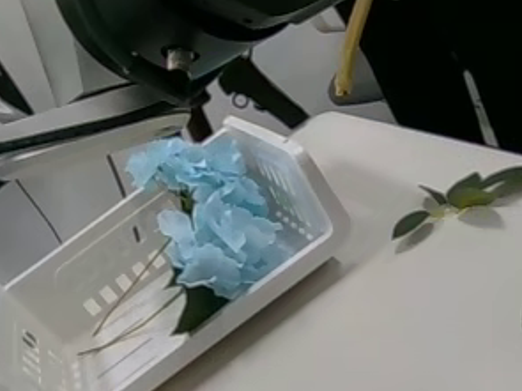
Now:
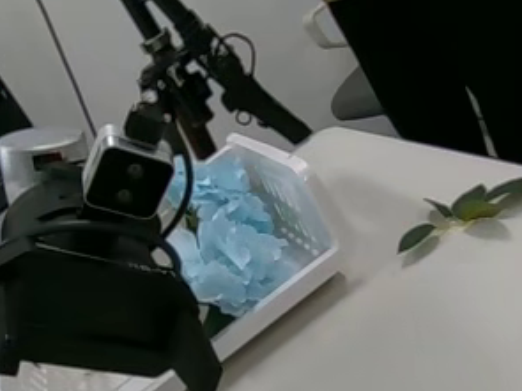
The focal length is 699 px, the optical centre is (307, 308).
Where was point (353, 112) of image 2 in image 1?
[350, 97]
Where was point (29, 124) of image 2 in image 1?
[25, 106]
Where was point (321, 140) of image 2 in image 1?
[317, 125]
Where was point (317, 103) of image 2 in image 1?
[315, 88]
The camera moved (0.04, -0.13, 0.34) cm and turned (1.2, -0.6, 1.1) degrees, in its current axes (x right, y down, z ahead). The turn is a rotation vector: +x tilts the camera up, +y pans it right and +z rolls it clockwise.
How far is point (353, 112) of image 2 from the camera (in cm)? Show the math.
Same point in image 1: (350, 97)
Lens distortion: small
With the camera's turn undone = (350, 97) rotated by (-1.2, 0.6, -1.1) degrees = (353, 112)
Shift in x = 353 - 353 = 0 px, too small to triangulate
Estimated depth ~ 201.1 cm
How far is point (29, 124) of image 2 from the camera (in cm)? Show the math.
Same point in image 1: (25, 106)
Lens distortion: small
With the camera's turn undone = (25, 106) rotated by (-1.2, 0.6, -1.1) degrees = (31, 128)
Shift in y = 128 - 124 = 4 px, too small to triangulate
Estimated depth ~ 205.8 cm
